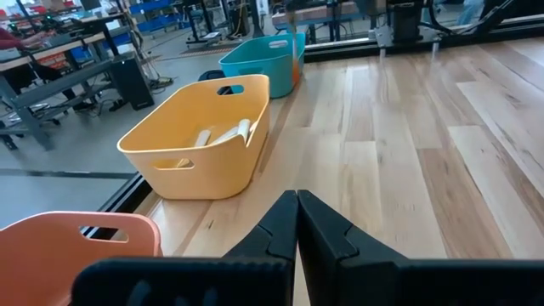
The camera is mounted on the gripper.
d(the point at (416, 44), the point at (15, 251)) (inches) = 28.3
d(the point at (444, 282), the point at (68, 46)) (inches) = 160.4
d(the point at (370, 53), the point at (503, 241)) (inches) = 21.2
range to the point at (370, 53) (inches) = 25.5
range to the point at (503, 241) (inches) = 8.3
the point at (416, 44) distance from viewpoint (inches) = 23.7
